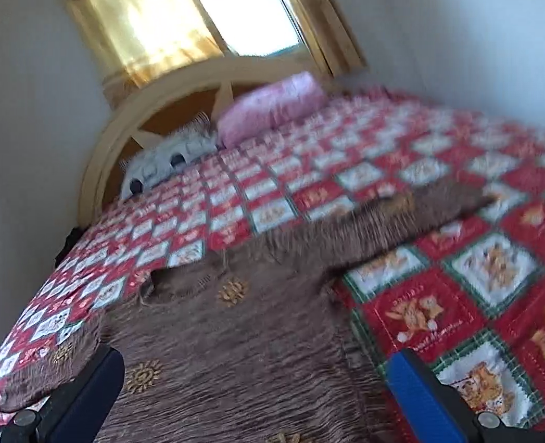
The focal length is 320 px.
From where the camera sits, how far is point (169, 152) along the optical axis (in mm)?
1586

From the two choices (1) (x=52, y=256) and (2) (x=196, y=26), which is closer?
(2) (x=196, y=26)

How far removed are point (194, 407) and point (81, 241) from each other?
130.2 cm

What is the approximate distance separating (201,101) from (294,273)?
1.63 metres

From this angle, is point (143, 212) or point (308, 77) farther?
point (308, 77)

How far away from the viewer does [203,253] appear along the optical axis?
1.926ft

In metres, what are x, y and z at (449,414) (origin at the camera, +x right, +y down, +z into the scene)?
(0.048, 0.049, 0.064)

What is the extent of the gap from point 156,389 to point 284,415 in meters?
0.17

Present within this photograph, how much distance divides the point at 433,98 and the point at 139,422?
7.642ft

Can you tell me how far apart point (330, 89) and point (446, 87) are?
0.78 m

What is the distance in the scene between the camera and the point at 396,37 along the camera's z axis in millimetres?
1804

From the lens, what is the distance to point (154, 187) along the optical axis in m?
1.52

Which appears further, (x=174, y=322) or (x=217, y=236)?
(x=217, y=236)

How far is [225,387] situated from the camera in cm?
27.2

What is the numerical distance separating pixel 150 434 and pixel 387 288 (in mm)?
283

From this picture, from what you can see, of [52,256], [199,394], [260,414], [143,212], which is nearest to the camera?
[260,414]

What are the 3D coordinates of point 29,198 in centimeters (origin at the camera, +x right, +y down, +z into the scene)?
(-167.2, -21.2, 175.6)

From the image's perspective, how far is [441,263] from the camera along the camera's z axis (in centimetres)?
30.1

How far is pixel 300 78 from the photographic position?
1.53 meters

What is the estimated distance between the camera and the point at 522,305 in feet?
0.69

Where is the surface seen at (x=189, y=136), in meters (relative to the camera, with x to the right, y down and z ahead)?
(-0.427, -0.453, 1.608)

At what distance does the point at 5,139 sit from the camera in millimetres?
1596

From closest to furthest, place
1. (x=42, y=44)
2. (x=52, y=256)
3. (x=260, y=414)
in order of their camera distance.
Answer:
(x=260, y=414) < (x=42, y=44) < (x=52, y=256)
